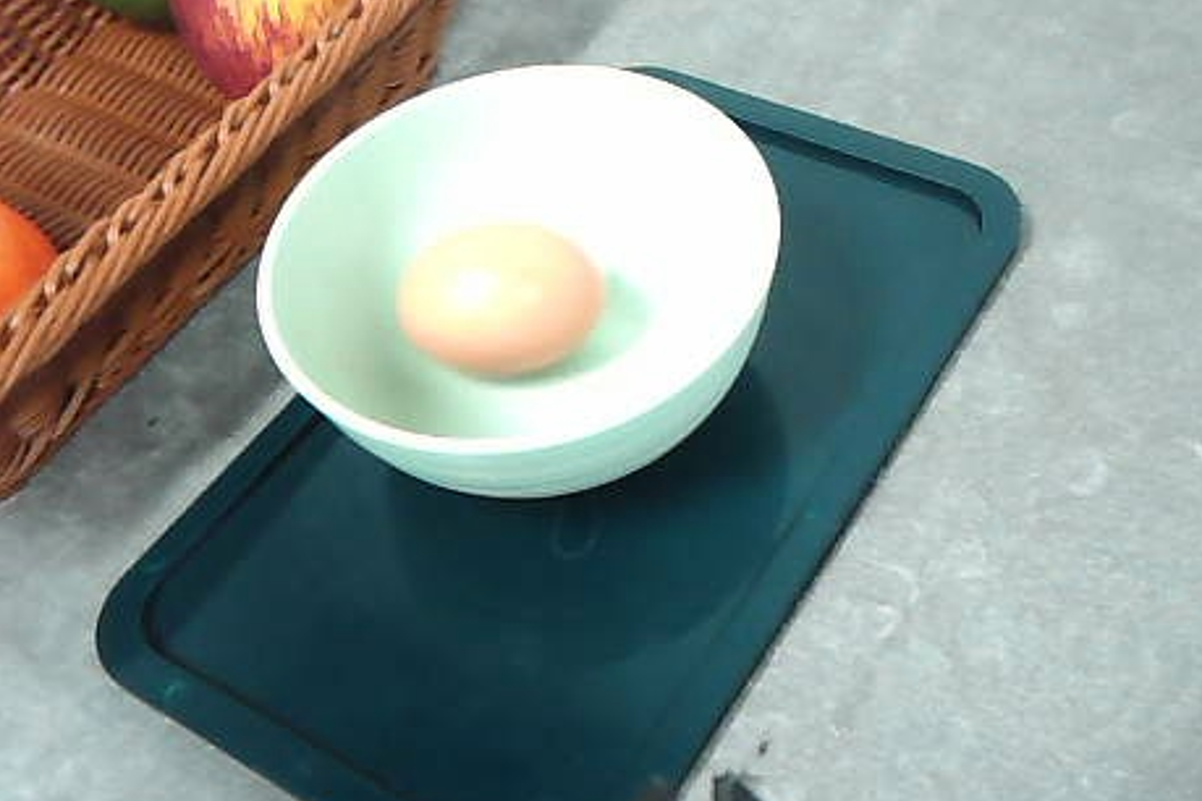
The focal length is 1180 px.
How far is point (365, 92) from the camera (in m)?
0.39
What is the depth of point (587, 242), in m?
0.35
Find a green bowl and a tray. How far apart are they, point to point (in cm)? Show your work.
Green bowl: at (611, 158), depth ≈ 33.6 cm
Tray: at (467, 676), depth ≈ 30.1 cm
Gap across the image ≈ 14.7 cm
Depth gap = 33.6 - 30.1 = 3.5 cm
Total distance = √(gap across the image² + depth gap²) = √(14.7² + 3.5²) = 15.1 cm
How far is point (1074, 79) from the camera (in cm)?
40.1
